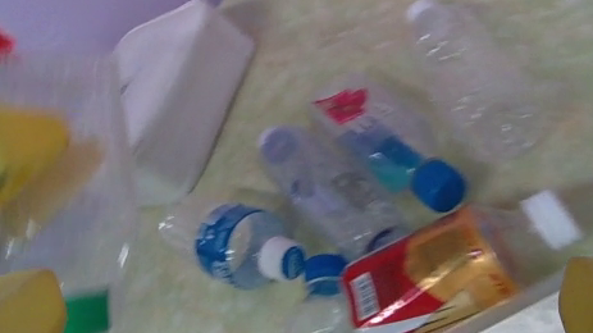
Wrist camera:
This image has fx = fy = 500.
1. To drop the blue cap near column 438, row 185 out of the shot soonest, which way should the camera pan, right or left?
left
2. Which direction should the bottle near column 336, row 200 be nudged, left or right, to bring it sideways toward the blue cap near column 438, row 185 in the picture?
right
